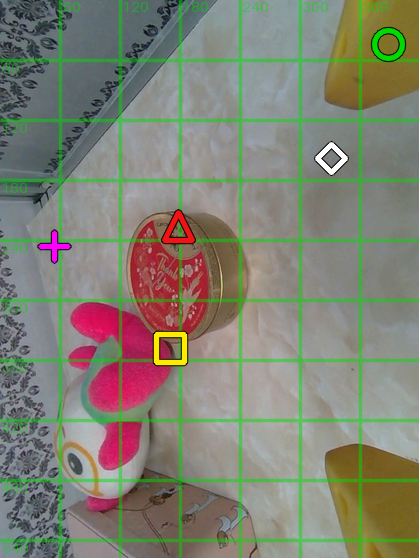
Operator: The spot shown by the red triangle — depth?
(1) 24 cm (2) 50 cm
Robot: 1
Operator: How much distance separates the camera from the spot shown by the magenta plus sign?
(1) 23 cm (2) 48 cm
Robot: 2
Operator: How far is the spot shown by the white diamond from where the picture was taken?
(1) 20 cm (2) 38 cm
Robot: 1
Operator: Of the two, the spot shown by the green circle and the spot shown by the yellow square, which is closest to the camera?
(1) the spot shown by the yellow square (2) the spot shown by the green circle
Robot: 2
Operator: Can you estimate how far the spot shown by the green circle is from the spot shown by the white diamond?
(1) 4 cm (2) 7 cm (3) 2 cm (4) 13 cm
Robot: 4
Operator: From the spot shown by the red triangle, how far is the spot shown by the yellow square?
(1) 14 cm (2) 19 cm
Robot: 1
